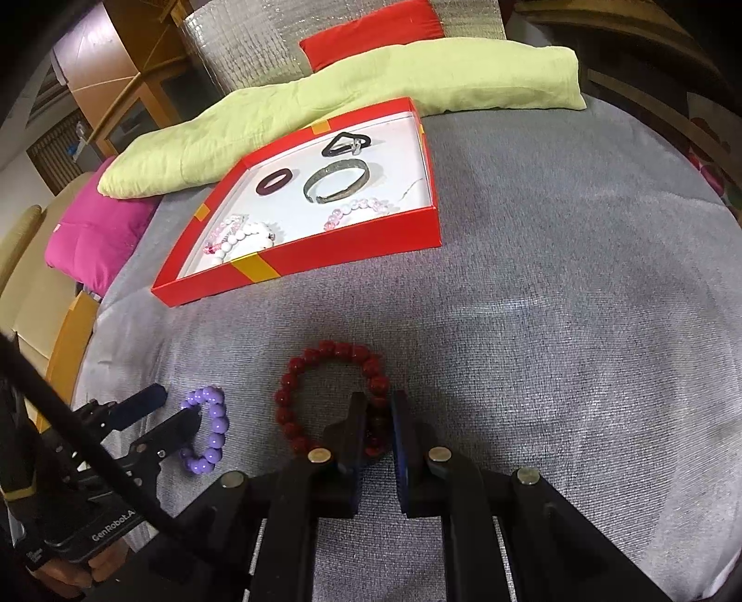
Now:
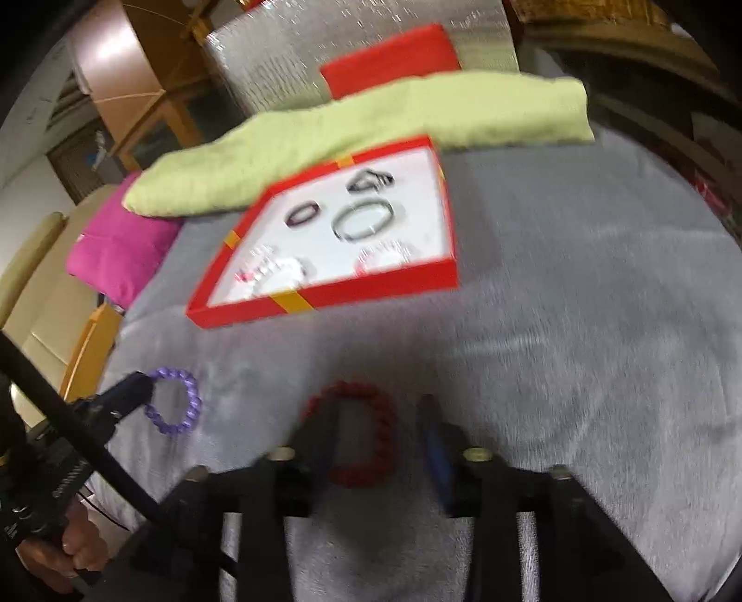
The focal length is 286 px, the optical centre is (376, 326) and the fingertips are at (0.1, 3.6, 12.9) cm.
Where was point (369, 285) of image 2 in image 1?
[339, 244]
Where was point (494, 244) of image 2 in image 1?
[480, 200]
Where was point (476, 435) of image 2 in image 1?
[465, 417]
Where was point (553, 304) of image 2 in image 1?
[550, 263]
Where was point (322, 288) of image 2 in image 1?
[287, 250]
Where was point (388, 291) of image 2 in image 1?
[360, 249]
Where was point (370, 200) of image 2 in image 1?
[345, 162]
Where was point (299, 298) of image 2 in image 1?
[264, 264]
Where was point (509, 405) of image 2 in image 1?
[505, 380]
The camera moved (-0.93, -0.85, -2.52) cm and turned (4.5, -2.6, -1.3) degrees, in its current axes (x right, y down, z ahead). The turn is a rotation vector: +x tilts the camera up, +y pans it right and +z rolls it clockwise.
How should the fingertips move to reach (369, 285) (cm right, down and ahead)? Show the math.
In image 1: (339, 244)
Lens distortion: too large to triangulate
Depth ≈ 19.6 cm
Right of the camera = (x - centre x) × depth / focal length = (369 - 376) × 19.6 / 286 = -0.5 cm
Down from the camera = (y - centre y) × depth / focal length = (285 - 326) × 19.6 / 286 = -2.8 cm
Offset = (right, down, depth) - fingertips = (-0.5, -2.8, 19.6) - (0.1, 3.6, 12.9) = (-0.6, -6.4, 6.7) cm
Would the fingertips close on that exact spot? no
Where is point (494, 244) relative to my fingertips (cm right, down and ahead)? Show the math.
In image 1: (480, 200)
Lens distortion: too large to triangulate
Depth ≈ 20.8 cm
Right of the camera ≈ 9.4 cm
Down from the camera ≈ -6.6 cm
Offset = (right, down, depth) - fingertips = (9.4, -6.6, 20.8) - (0.1, 3.6, 12.9) = (9.3, -10.2, 7.9) cm
Would the fingertips close on that exact spot? no
